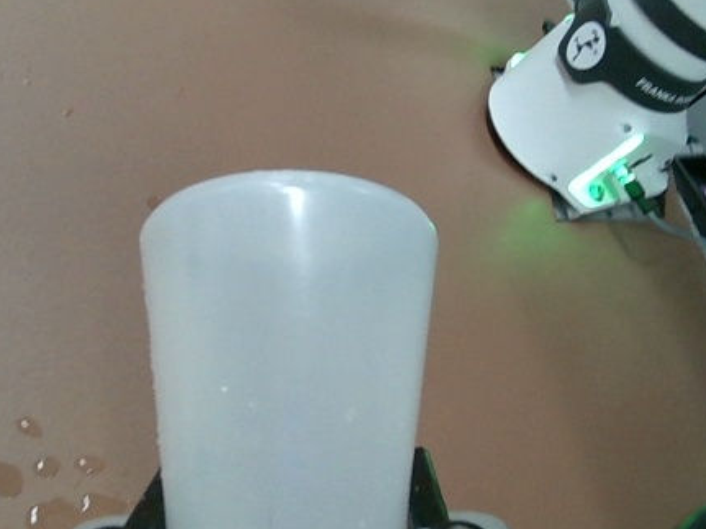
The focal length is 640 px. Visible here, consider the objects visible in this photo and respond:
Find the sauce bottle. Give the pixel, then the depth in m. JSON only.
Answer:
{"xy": [287, 410], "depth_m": 0.119}

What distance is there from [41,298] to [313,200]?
28.6cm

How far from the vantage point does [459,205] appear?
0.54m

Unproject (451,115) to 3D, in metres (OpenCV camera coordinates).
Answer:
(0.092, -0.140, 0.592)

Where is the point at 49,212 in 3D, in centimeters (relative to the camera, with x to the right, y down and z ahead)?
(-18.2, -3.2, 37.5)

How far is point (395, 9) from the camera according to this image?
63.3 cm

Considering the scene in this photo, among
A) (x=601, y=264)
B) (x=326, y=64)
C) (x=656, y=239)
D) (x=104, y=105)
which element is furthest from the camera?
(x=656, y=239)

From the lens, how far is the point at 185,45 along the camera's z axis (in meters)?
0.49

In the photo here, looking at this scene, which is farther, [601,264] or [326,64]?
[601,264]

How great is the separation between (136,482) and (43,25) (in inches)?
12.56

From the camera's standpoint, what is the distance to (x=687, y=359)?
58.2 cm

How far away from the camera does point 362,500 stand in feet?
0.41

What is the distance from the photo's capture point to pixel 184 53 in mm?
480

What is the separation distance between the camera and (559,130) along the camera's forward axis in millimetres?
555

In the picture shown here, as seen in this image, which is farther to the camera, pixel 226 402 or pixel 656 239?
pixel 656 239

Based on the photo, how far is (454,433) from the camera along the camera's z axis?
1.416ft

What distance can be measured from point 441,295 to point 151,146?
23.7 cm

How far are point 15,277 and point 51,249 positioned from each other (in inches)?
1.03
